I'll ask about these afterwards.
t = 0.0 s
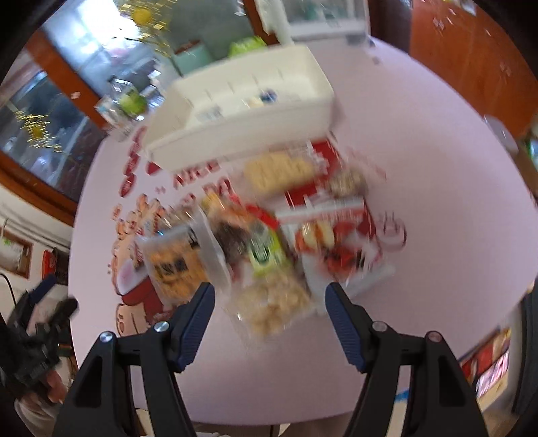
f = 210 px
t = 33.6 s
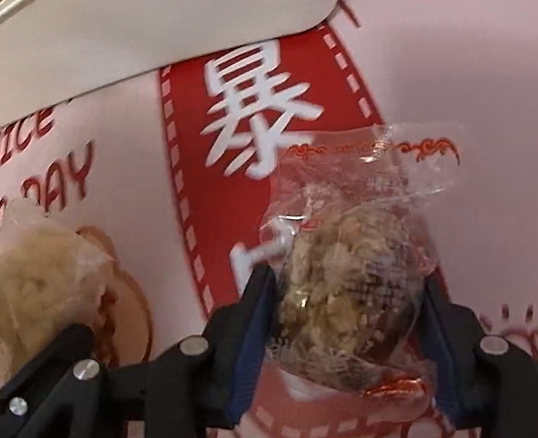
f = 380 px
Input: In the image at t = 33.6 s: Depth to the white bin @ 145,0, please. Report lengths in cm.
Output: 12.6 centimeters
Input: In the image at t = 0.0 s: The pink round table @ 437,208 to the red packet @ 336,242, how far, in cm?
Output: 16.8 centimeters
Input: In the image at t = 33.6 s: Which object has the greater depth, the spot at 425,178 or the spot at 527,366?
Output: The spot at 425,178
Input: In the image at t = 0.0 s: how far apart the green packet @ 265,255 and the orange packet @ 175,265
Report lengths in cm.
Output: 10.2 centimeters
